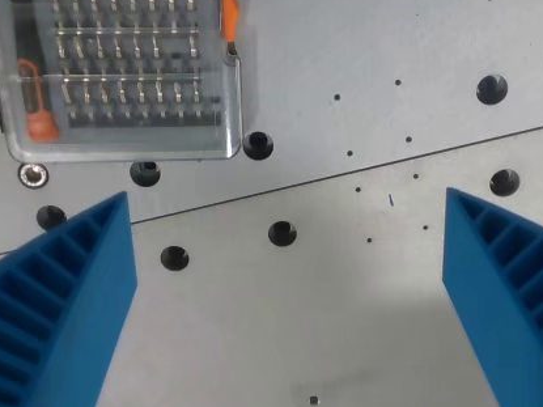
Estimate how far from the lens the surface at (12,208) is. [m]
0.489 m
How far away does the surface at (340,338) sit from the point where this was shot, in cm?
52.8 cm
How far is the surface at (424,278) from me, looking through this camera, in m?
0.509 m
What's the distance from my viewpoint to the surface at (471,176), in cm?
47.9 cm
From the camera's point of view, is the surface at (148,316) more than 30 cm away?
yes
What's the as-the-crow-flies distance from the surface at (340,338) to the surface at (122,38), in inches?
9.5 in
